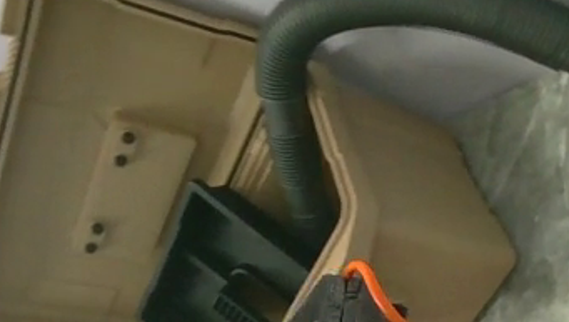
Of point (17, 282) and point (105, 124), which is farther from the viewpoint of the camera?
point (17, 282)

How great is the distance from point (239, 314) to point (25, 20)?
1.115ft

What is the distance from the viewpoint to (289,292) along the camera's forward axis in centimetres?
75.3

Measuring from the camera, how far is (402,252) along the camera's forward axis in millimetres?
524

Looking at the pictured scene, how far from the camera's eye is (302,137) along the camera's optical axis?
25.60 inches

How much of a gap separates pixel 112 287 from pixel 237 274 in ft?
0.586

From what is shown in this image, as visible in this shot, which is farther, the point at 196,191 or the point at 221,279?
the point at 221,279

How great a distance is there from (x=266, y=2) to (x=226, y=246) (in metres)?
0.264

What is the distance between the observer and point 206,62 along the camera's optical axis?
711 mm

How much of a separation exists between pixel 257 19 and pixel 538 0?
10.03 inches

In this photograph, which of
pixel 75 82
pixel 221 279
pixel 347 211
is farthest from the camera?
pixel 221 279

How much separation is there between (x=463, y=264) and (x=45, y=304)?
0.505 m

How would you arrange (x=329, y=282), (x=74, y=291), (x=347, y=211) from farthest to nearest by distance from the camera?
(x=74, y=291) → (x=347, y=211) → (x=329, y=282)

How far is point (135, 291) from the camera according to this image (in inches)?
34.09

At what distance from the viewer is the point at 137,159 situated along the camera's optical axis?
74.5 cm

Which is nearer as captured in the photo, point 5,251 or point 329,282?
point 329,282

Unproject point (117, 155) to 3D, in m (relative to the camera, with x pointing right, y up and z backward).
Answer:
(-0.161, 0.004, -0.738)

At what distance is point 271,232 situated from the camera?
27.92 inches

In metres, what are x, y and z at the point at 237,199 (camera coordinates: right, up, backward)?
(-0.044, -0.038, -0.725)

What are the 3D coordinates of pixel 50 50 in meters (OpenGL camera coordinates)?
(-0.201, 0.095, -0.665)

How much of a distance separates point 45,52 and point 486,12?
1.253 feet

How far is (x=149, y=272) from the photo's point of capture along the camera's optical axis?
33.41 inches

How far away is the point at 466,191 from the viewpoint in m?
0.626
